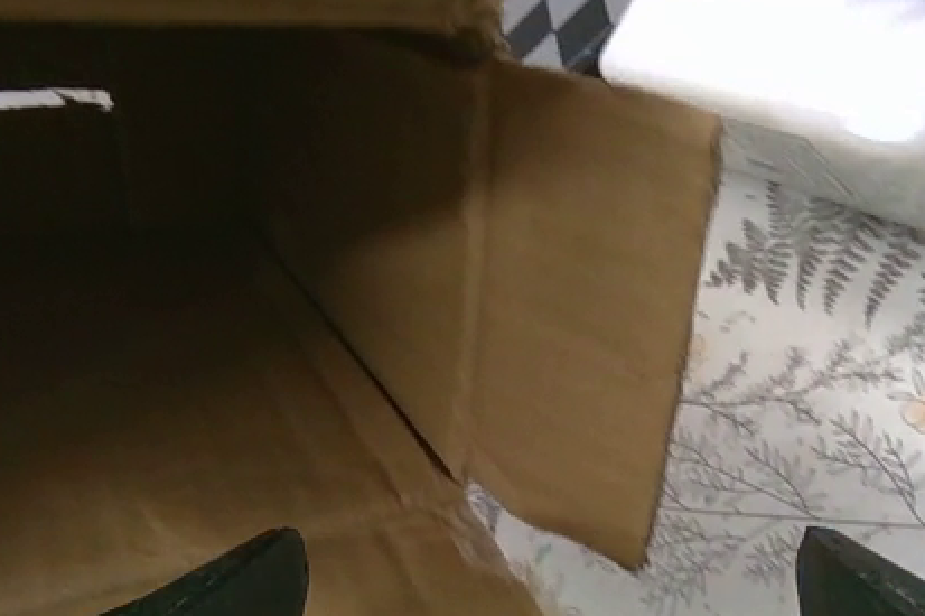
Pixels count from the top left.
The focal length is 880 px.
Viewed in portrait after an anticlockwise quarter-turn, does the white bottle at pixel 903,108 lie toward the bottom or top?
top

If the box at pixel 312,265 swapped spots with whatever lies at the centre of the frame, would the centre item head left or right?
left

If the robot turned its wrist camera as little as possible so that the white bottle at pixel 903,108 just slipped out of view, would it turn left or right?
left

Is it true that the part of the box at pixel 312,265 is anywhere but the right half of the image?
yes

